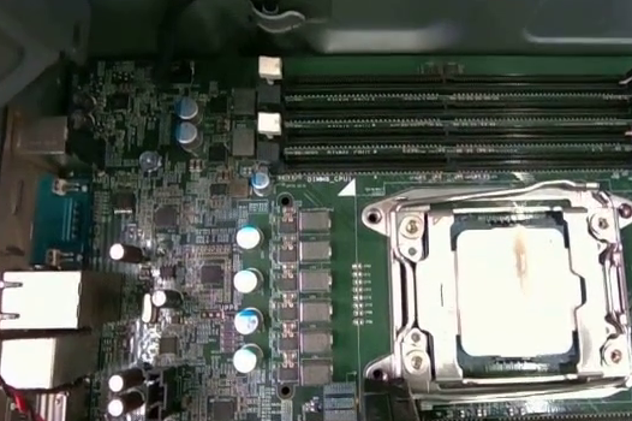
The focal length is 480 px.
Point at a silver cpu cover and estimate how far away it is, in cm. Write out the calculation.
Location: (508, 288)
Opposite edges: (391, 294), (625, 287)
Size in the image = sqrt((625 - 391)^2 + (294 - 287)^2) = 234 px
Physical size ≈ 8.4 cm
Depth = focal length * physical size / size in the image = 480 * 8.4 / 234 = 17.2 cm
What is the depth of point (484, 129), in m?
0.18
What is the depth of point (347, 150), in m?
0.18
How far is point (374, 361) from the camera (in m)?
0.17
